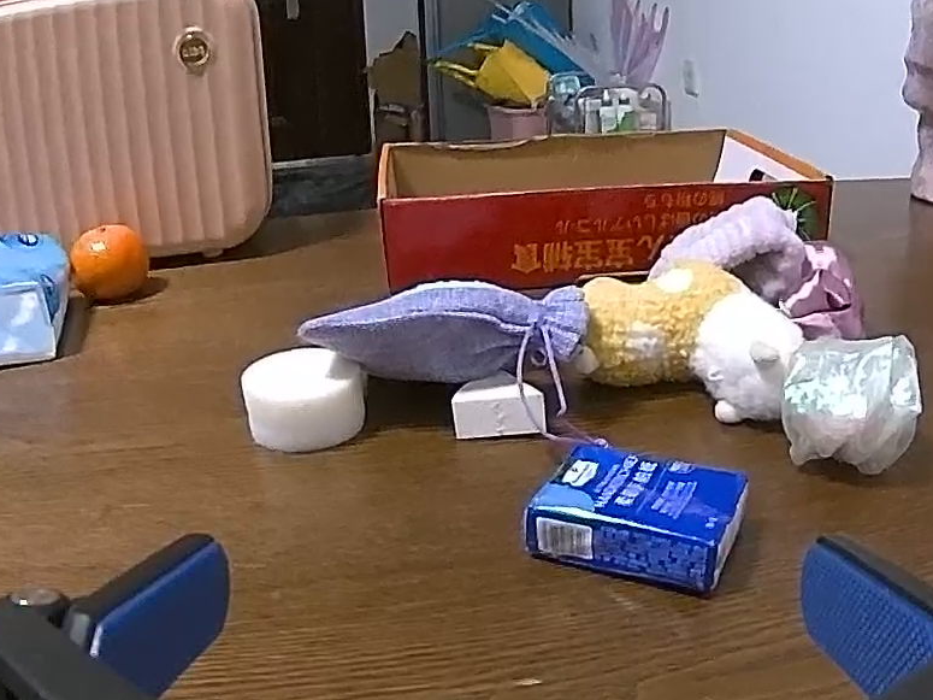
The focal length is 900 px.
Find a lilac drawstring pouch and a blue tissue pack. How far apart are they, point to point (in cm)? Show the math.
Lilac drawstring pouch: pixel (440, 331), depth ~ 41.8 cm
Blue tissue pack: pixel (638, 518), depth ~ 31.4 cm
Difference in the image plane ~ 10.3 cm
Depth difference = 41.8 - 31.4 = 10.4 cm
Distance = sqrt(difference in the image plane**2 + depth difference**2) = sqrt(10.3**2 + 10.4**2) = 14.6 cm
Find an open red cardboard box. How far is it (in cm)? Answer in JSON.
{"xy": [524, 241], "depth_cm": 61.1}
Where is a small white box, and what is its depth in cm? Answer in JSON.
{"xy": [506, 410], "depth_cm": 42.2}
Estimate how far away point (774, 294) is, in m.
0.509
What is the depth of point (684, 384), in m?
0.477
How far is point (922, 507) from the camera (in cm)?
35.7
